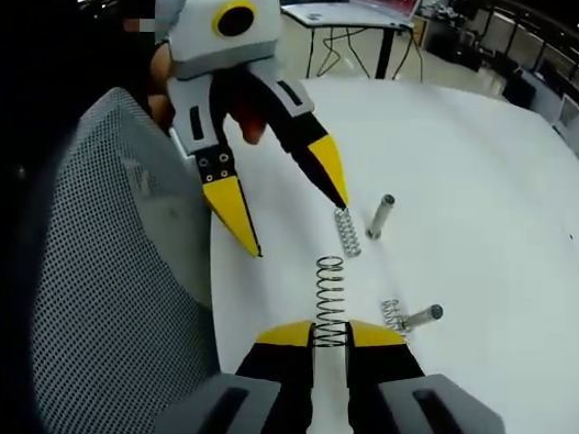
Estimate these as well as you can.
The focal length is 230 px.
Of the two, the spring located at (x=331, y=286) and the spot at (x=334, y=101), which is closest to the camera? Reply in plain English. The spring located at (x=331, y=286) is in front.
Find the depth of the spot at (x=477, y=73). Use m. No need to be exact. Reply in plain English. It's about 2.61 meters away.
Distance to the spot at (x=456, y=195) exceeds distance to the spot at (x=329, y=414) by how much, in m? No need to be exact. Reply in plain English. 0.12 meters more distance.
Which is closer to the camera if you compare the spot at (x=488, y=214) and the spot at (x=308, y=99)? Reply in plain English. I'd say the spot at (x=308, y=99).
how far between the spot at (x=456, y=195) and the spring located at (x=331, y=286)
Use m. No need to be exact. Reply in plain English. Close to 0.21 meters.
